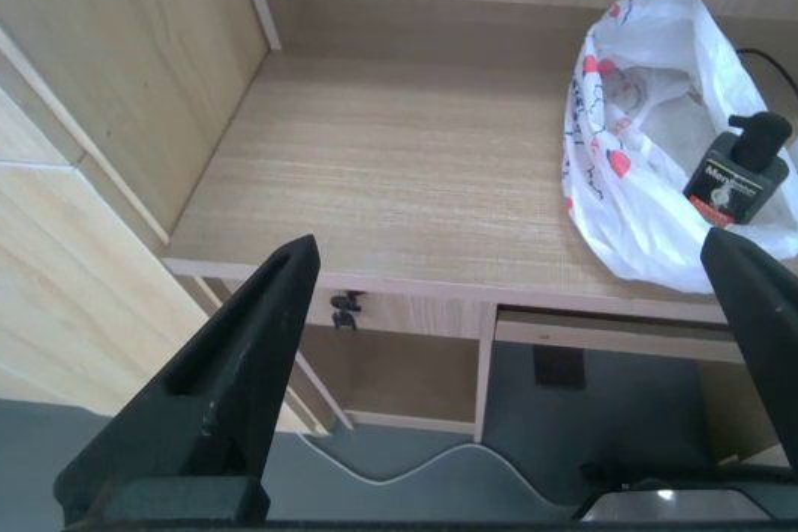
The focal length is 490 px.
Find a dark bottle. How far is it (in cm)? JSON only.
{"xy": [738, 177], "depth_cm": 39.9}
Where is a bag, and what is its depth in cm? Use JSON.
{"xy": [661, 86], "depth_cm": 57.5}
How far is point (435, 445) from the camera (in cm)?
105.6
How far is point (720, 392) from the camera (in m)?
1.027
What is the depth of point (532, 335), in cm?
55.3
